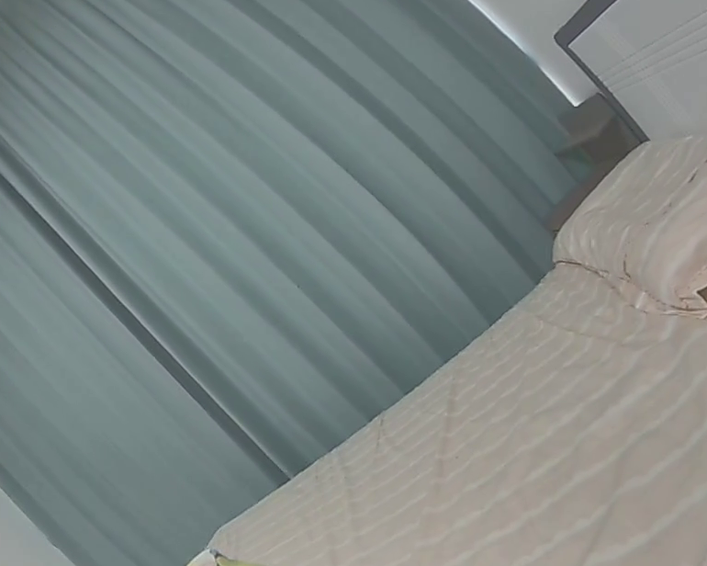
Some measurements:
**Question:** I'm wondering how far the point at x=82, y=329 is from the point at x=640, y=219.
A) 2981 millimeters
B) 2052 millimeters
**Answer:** B) 2052 millimeters

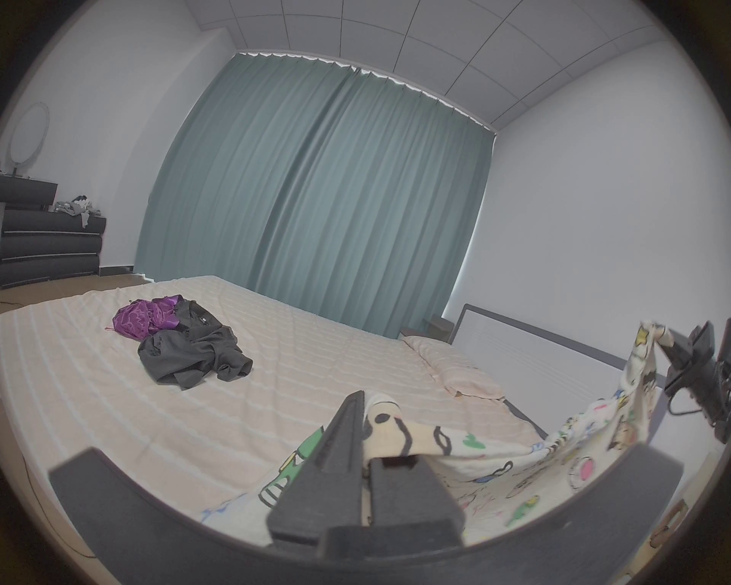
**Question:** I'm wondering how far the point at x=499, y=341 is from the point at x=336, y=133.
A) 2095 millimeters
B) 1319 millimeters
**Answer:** A) 2095 millimeters

